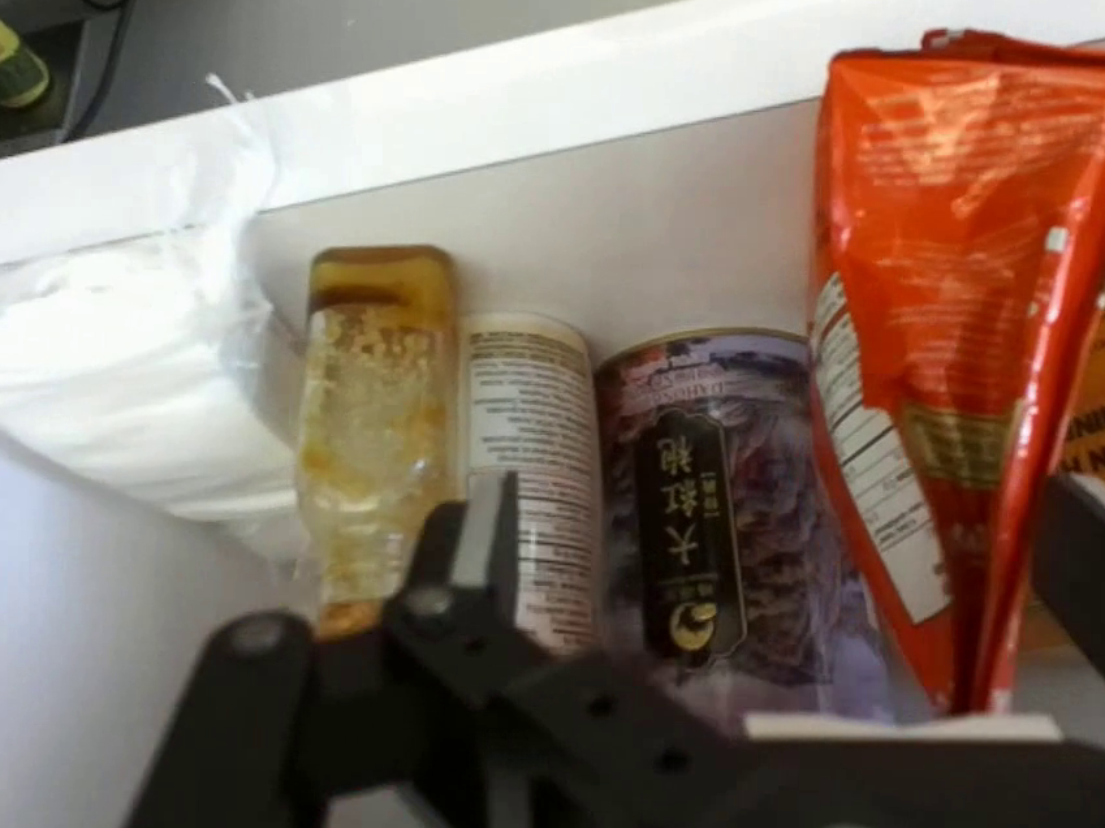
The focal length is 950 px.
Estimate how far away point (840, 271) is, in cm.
21.5
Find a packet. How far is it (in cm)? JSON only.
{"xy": [987, 133], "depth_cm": 20.6}
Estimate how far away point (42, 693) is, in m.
0.289
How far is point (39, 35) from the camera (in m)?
0.634
